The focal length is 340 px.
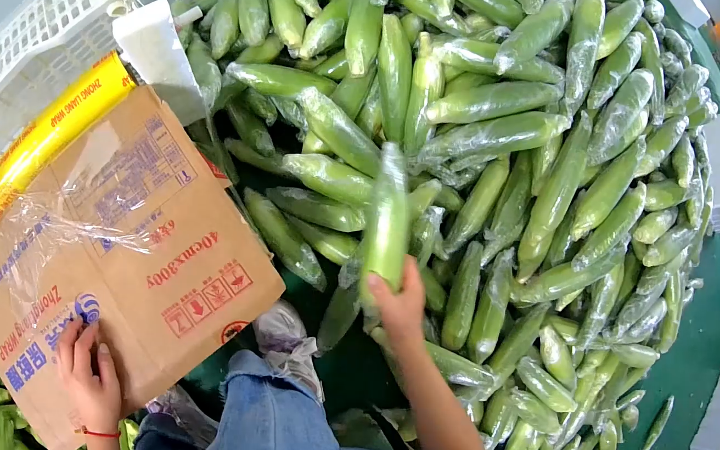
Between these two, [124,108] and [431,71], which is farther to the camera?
[431,71]

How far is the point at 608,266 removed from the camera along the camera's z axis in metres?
0.503

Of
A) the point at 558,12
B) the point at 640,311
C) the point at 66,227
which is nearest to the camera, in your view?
the point at 66,227

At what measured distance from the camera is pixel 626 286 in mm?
571

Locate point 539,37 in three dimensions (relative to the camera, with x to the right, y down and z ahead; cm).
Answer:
(28.1, -28.8, 41.0)

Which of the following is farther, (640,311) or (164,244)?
(640,311)

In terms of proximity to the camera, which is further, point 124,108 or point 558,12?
point 558,12

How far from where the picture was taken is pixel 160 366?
32.2 cm

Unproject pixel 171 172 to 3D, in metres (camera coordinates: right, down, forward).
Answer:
(-0.225, -0.064, 0.357)

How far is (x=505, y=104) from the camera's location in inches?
18.87

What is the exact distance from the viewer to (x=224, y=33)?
505mm

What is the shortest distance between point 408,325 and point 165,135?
39.1 centimetres

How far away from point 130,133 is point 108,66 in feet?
0.413

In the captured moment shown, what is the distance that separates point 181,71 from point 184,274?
270 mm

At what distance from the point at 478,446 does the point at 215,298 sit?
370mm

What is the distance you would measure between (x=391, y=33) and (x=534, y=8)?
9.63 inches

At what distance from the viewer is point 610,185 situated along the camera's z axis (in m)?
0.503

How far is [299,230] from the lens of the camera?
2.073 ft

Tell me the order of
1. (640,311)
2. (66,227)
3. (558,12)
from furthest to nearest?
1. (640,311)
2. (558,12)
3. (66,227)

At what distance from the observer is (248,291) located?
0.363m

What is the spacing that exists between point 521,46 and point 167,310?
0.592 metres

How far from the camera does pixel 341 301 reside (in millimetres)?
582

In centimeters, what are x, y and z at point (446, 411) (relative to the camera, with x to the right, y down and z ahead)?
(11.1, 23.2, 36.8)
